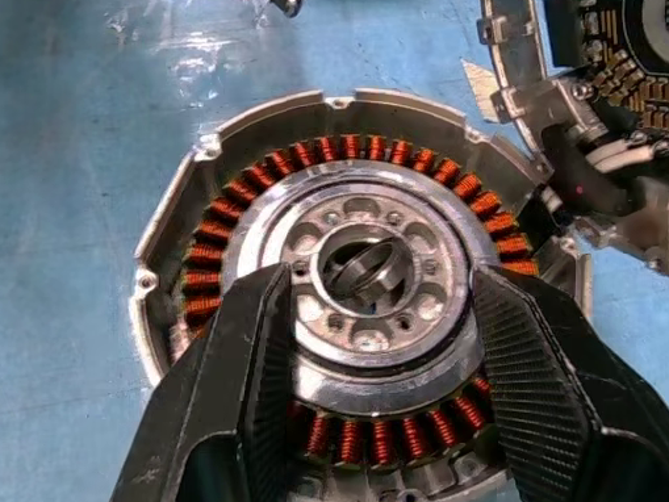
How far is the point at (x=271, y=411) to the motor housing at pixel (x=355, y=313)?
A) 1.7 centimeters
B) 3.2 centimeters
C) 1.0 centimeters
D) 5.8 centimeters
B)
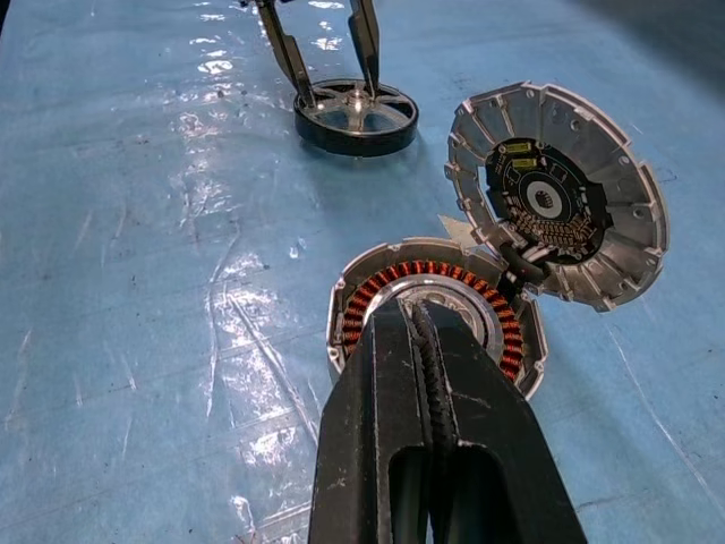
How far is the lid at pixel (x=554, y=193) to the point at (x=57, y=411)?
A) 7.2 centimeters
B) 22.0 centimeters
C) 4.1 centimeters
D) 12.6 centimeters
B)
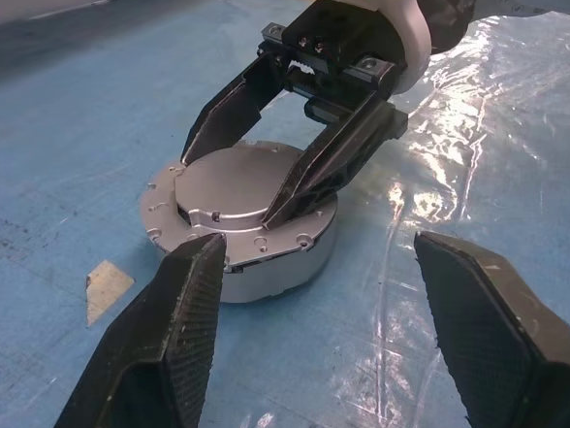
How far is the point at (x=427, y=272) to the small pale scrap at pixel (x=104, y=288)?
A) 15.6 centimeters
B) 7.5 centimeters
A)
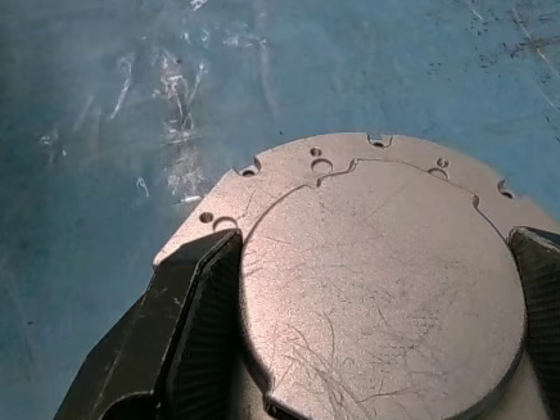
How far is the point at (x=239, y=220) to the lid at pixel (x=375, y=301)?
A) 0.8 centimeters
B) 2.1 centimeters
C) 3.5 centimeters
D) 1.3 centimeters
C)
